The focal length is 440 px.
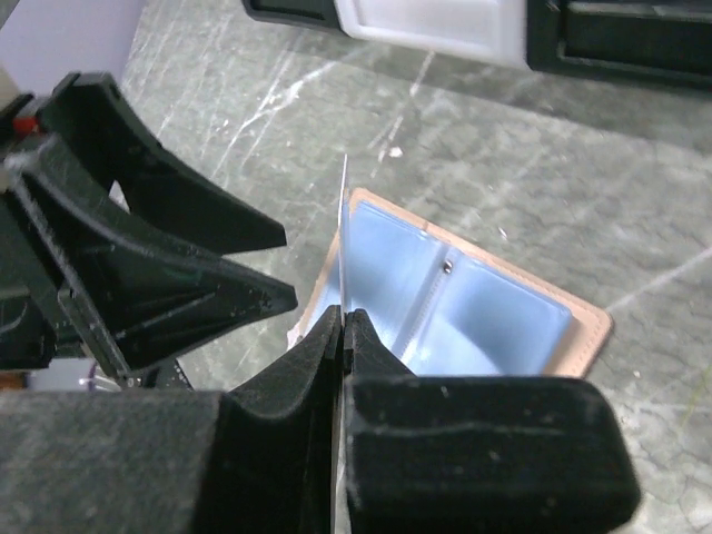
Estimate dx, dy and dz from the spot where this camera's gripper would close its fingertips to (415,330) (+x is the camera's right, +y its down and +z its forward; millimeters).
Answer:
(31, 19, 86)

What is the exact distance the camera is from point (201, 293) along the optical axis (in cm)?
18.4

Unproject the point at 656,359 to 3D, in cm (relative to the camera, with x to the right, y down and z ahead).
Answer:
(11.1, 3.6, 16.4)

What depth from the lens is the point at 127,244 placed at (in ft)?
0.504

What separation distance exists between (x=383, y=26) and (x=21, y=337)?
22.1 cm

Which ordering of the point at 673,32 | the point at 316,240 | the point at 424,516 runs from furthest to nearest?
the point at 316,240 > the point at 673,32 > the point at 424,516

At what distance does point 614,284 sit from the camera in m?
0.176

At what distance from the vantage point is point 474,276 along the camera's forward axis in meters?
0.214

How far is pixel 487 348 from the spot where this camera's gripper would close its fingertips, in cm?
8.7

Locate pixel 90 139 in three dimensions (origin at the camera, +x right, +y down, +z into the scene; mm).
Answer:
(-117, -53, 184)

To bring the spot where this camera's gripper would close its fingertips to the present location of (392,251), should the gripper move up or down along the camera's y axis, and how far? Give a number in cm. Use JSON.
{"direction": "up", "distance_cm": 2.3}

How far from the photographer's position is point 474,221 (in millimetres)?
221

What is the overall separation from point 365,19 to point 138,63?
450 millimetres

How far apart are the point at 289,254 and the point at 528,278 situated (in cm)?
17.2

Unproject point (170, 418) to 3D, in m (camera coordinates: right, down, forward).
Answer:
(-0.014, 0.012, 0.033)

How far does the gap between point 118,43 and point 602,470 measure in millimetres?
724

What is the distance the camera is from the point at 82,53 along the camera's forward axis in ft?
1.859

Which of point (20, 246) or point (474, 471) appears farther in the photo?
point (20, 246)

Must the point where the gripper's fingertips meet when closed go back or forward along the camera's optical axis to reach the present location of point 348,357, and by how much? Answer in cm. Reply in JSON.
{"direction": "back", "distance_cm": 5.2}

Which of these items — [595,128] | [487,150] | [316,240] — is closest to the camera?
[595,128]

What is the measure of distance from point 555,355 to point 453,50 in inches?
5.76

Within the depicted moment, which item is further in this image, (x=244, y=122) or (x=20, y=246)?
(x=244, y=122)

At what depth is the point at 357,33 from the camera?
9.82 inches

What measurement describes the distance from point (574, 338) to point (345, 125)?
0.635ft

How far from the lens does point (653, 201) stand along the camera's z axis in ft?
0.559

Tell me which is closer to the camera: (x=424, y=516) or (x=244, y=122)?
(x=424, y=516)

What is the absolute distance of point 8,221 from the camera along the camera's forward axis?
0.136 metres
